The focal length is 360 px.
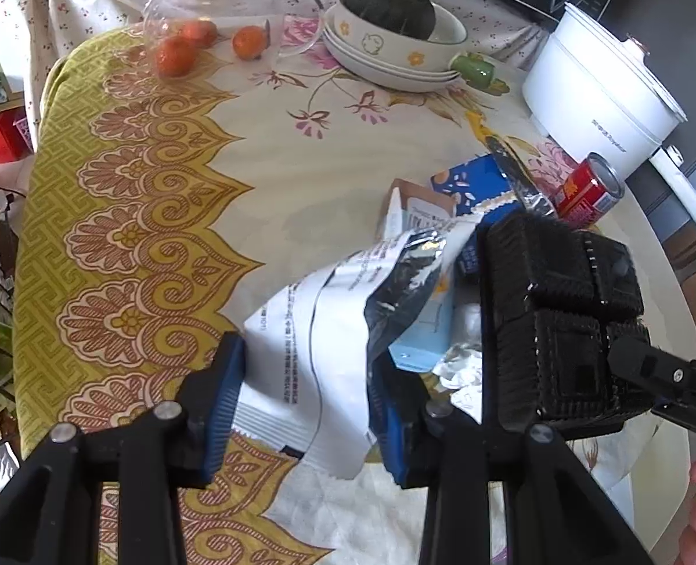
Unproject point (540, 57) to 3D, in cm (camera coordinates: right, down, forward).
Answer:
(28.1, -29.8, 36.9)

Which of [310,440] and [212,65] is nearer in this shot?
[310,440]

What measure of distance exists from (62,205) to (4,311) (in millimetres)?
126

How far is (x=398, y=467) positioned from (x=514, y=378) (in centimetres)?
9.2

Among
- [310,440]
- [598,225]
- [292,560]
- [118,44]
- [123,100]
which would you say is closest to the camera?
[310,440]

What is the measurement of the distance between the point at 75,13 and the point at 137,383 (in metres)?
0.47

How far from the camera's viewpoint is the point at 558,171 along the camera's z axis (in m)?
0.38

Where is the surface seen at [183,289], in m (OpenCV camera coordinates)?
(-0.097, 0.005, 0.195)

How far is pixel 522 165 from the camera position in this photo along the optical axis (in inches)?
9.64

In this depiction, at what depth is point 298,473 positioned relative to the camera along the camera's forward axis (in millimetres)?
172

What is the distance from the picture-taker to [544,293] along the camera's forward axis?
0.482 ft

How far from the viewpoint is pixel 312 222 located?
0.24 meters

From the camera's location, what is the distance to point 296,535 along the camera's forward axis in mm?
156

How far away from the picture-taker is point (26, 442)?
123 mm

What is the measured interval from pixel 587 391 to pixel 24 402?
0.960ft

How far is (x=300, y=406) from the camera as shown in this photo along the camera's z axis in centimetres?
9.6

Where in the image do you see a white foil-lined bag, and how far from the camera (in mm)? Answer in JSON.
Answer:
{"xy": [317, 329], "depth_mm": 93}
